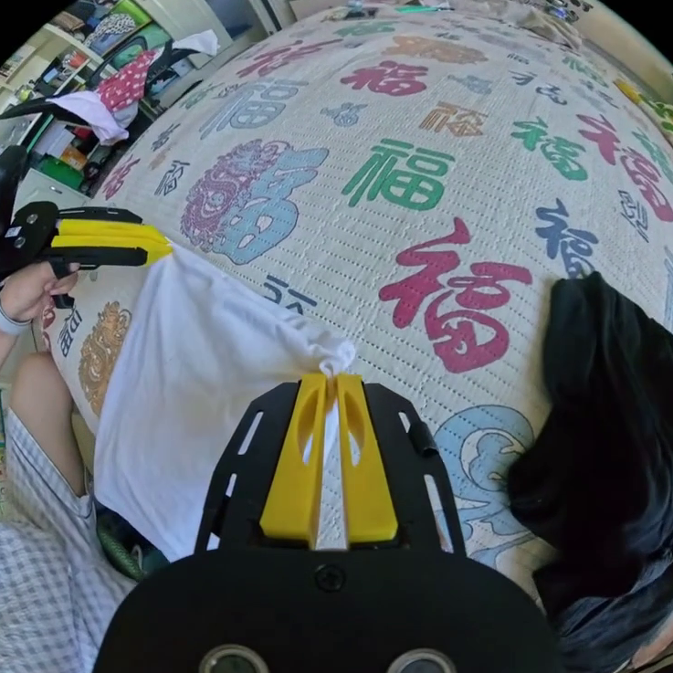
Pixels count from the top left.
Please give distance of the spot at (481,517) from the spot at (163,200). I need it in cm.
51.9 centimeters
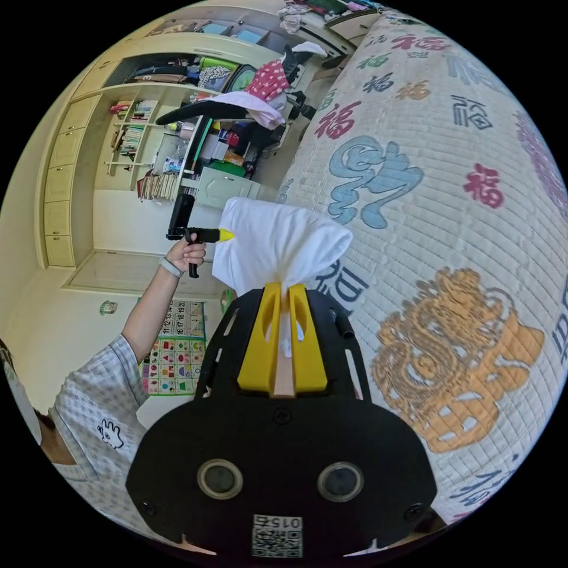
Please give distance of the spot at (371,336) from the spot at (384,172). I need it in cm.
19.9 centimeters
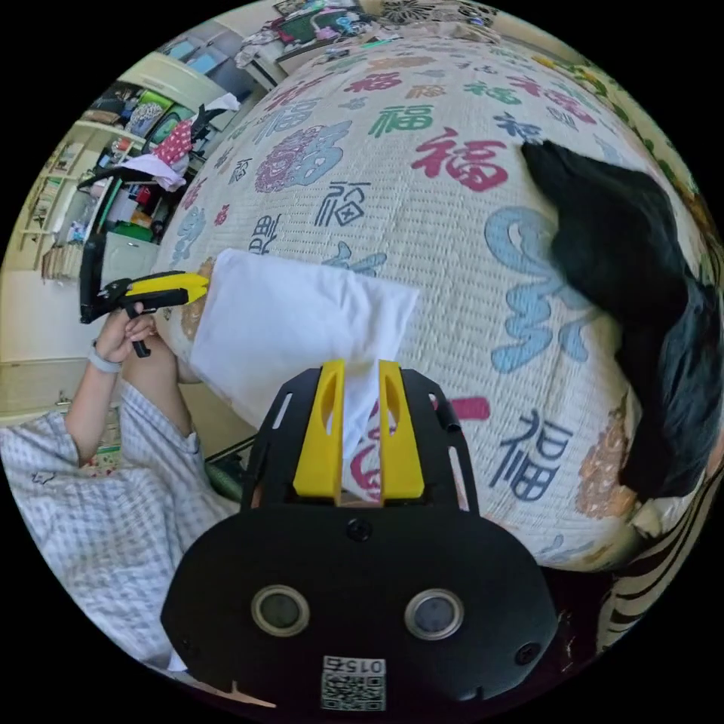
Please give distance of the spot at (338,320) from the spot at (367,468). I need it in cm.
15.8 centimeters
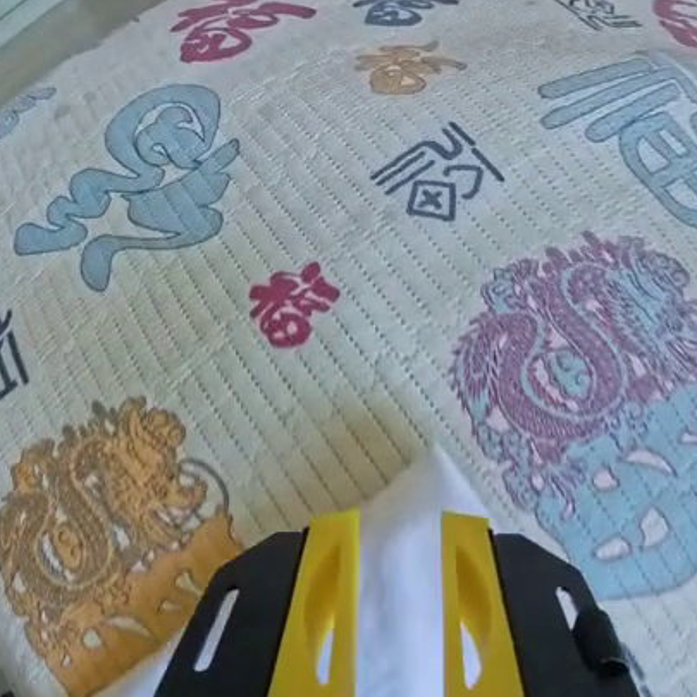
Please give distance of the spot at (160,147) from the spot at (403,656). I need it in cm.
34.6 centimeters
